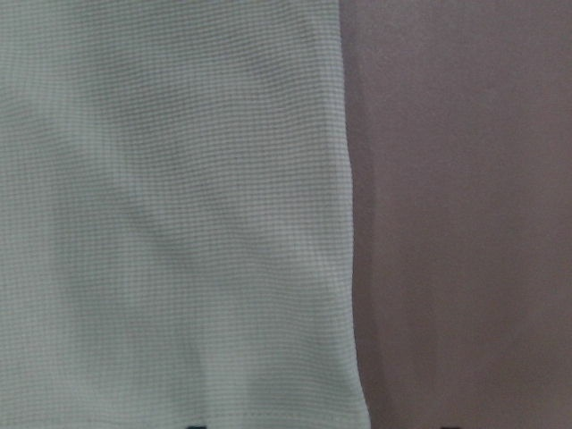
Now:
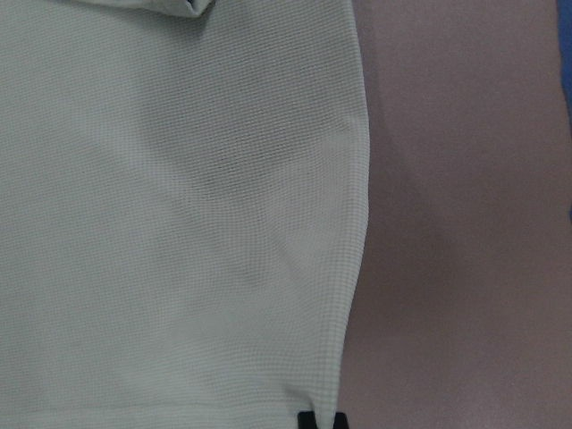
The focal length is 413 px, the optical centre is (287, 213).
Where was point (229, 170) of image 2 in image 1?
[133, 81]
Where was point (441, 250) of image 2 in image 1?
[426, 219]
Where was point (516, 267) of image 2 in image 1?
[522, 248]
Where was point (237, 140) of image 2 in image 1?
[149, 40]
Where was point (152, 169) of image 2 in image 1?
[15, 70]
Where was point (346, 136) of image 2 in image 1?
[307, 45]
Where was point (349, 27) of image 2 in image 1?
out of view
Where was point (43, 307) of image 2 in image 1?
out of view
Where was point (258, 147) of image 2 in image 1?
[180, 53]
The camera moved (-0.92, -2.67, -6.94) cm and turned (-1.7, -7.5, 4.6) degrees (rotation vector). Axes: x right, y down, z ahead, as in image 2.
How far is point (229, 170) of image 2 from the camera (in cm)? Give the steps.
In image 1: (133, 81)
Lens distortion: small
Without the rotation = (133, 81) rotated by (1.7, 7.5, -4.6) degrees = (181, 83)
Disparity in y = 83 - 170 = -87 px
Pixels from centre = 83 - 213 = -130 px
Depth = (focal length * move down - pixels from centre * move ahead) / disparity = (413 * (-2.67) - (-130) * (-6.94)) / (-87) = (-1102.71 - 902.2) / (-87) = -2004.91 / (-87) = 23.0 cm
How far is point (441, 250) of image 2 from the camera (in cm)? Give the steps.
In image 1: (426, 219)
Lens distortion: small
Without the rotation = (426, 219) rotated by (1.7, 7.5, -4.6) degrees = (489, 193)
Disparity in y = 193 - 250 = -57 px
Pixels from centre = 193 - 213 = -20 px
Depth = (focal length * move down - pixels from centre * move ahead) / disparity = (413 * (-2.67) - (-20) * (-6.94)) / (-57) = (-1102.71 - 138.8) / (-57) = -1241.51 / (-57) = 21.8 cm
